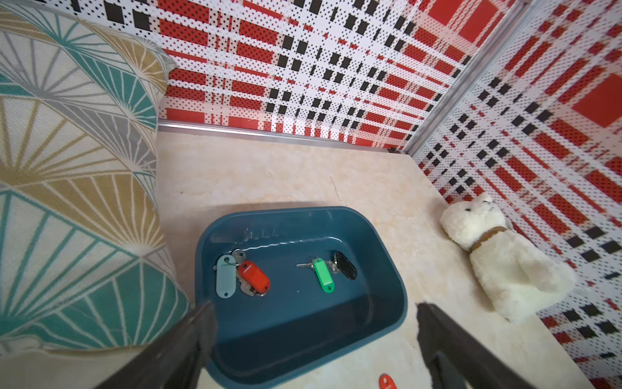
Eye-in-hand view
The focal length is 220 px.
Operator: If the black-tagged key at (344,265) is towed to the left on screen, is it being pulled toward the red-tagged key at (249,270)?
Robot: Yes.
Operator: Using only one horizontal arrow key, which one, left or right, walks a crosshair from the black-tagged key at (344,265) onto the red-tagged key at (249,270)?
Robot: Left.
